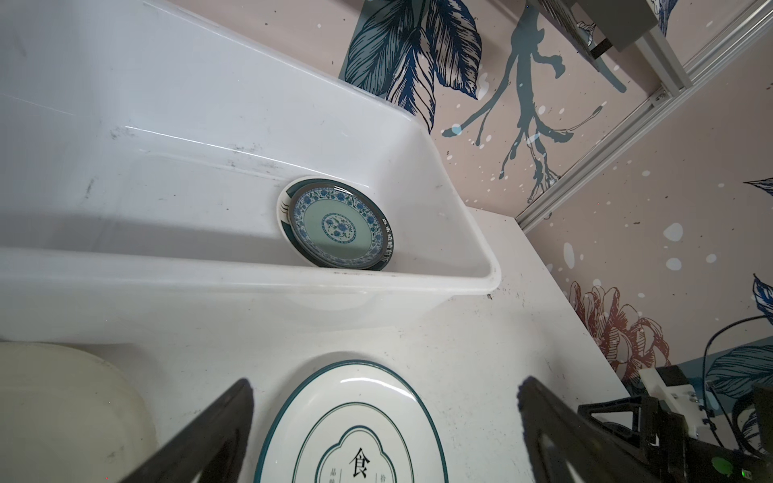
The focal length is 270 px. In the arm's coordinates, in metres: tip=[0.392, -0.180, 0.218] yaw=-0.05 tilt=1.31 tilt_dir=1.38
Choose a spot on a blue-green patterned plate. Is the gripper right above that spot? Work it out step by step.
Blue-green patterned plate: pixel (336, 228)
Spot straight below the gripper: (264, 476)
Error right in the image: about 0.022 m
Error up in the image: about 0.267 m
Image right, in the arm's axes = (cos(yaw), sin(yaw)) = (cos(-0.05), sin(-0.05)) = (0.999, -0.050)
Image up, in the arm's axes = (-sin(yaw), cos(yaw)) = (0.050, 0.999)
Move = error right * image right + error up * image up = 0.022 * (0.999, -0.050) + 0.267 * (0.050, 0.999) = (0.035, 0.266) m
Target = tip + move = (0.392, -0.180) + (0.035, 0.266) = (0.427, 0.086) m
Distance to move = sqrt(0.035^2 + 0.266^2) = 0.268 m
Lined up (within 0.02 m)? 0.268 >= 0.02, so no
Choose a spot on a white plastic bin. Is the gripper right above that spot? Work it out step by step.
White plastic bin: pixel (456, 204)
Spot straight below the gripper: (264, 476)
Error right in the image: about 0.137 m
Error up in the image: about 0.245 m
Image right, in the arm's axes = (cos(yaw), sin(yaw)) = (cos(-0.05), sin(-0.05)) = (0.999, -0.050)
Image up, in the arm's axes = (-sin(yaw), cos(yaw)) = (0.050, 0.999)
Move = error right * image right + error up * image up = 0.137 * (0.999, -0.050) + 0.245 * (0.050, 0.999) = (0.149, 0.238) m
Target = tip + move = (0.392, -0.180) + (0.149, 0.238) = (0.541, 0.058) m
Distance to move = sqrt(0.149^2 + 0.238^2) = 0.281 m
Lined up (within 0.02 m)? 0.281 >= 0.02, so no
